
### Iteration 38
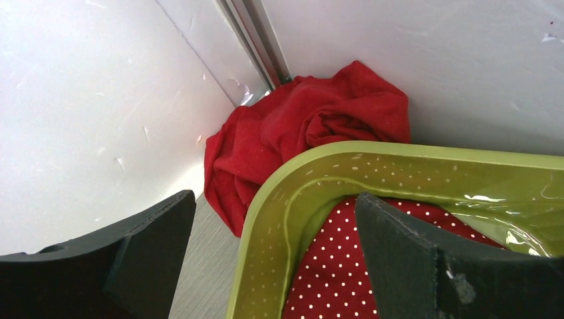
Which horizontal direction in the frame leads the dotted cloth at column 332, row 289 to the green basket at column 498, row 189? right
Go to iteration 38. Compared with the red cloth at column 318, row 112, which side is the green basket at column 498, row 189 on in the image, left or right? right
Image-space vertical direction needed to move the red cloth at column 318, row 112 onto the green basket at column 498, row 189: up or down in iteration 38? down

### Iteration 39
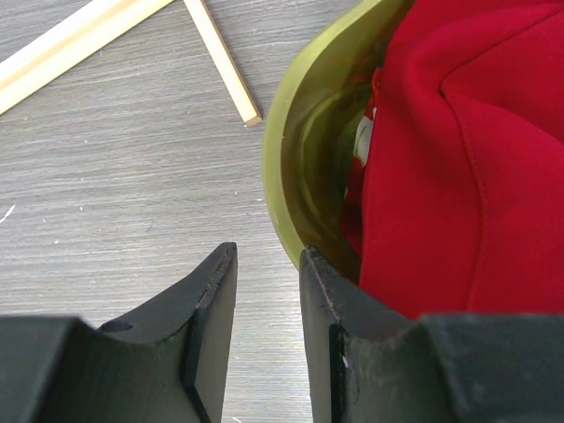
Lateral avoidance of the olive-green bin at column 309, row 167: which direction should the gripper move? left

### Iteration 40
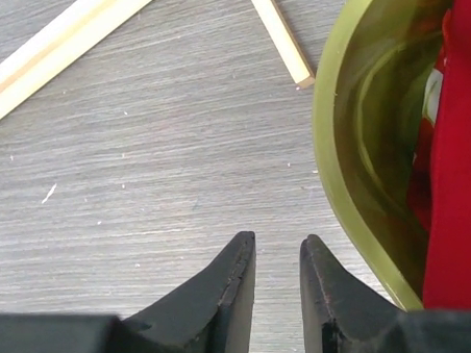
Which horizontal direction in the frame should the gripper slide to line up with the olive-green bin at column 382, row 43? right
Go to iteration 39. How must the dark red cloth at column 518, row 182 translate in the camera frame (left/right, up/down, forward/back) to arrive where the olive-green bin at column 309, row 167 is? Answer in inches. left: 2.2, up: 0.5, forward: 3.7
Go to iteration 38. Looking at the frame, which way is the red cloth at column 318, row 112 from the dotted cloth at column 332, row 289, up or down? up
